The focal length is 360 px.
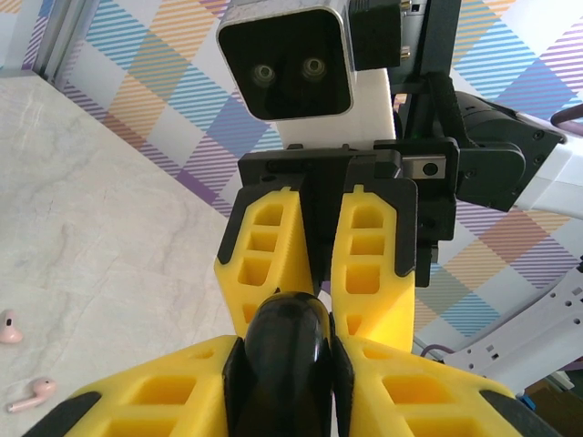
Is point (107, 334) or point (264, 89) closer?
point (264, 89)

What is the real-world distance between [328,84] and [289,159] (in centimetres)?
3.8

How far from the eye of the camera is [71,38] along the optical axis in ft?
2.04

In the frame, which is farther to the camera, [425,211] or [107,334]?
[107,334]

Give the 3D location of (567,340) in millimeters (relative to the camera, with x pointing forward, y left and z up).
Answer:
(362, -288, -124)

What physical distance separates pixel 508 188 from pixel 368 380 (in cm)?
19.7

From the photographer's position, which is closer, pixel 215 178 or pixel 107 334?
pixel 107 334

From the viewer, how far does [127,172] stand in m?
0.57

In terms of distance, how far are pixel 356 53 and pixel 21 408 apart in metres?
0.34

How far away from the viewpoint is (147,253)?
1.543ft

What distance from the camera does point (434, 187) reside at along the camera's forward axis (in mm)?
157

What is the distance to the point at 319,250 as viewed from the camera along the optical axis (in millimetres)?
172

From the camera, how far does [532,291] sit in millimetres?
711

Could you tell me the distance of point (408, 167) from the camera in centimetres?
15.3

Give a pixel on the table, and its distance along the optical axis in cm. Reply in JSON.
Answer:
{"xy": [109, 228], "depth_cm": 46.1}

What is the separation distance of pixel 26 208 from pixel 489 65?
0.68 metres

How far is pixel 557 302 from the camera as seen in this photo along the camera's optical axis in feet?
1.22

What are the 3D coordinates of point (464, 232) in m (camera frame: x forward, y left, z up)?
(0.681, -0.340, -0.025)
